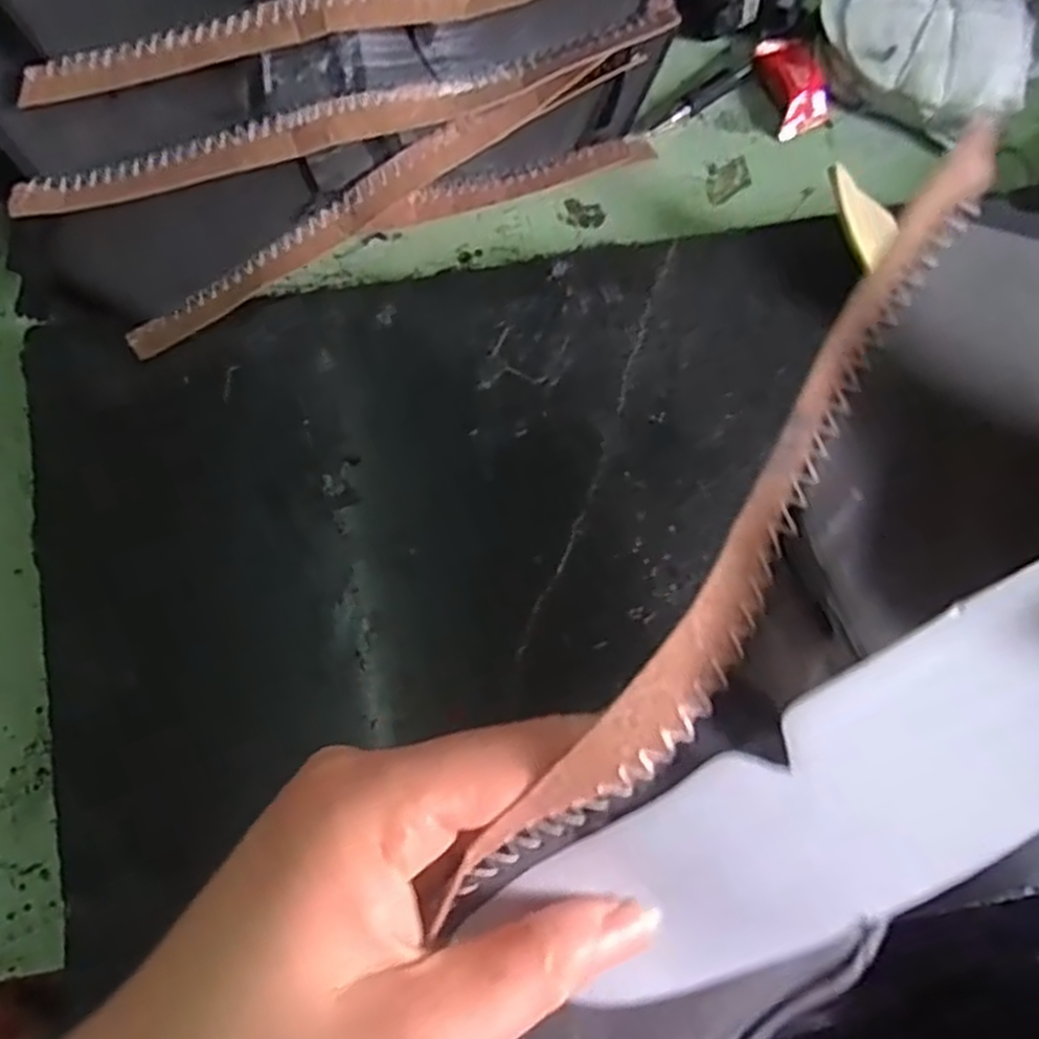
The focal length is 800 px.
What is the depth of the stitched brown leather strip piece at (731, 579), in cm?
16.2
